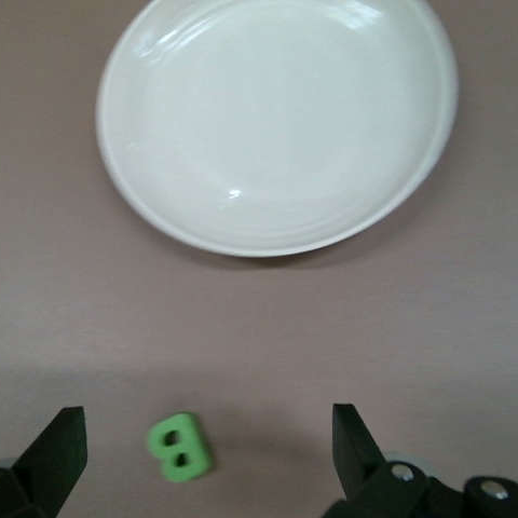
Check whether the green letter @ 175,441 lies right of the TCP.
no
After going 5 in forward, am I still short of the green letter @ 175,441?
no
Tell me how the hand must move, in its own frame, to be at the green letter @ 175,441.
left by 0.8 in, down by 1.7 in and forward by 2.0 in
